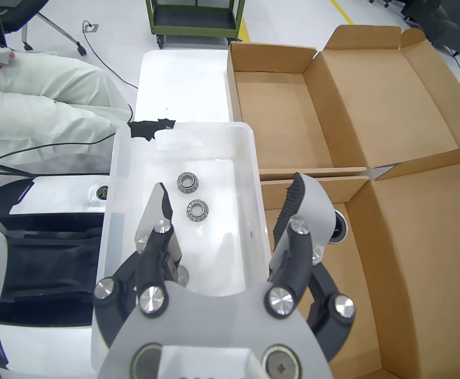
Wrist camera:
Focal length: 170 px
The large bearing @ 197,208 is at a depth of 302 mm.
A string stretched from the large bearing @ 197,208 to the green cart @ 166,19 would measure 1591 mm.
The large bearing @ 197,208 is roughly 37 mm across.
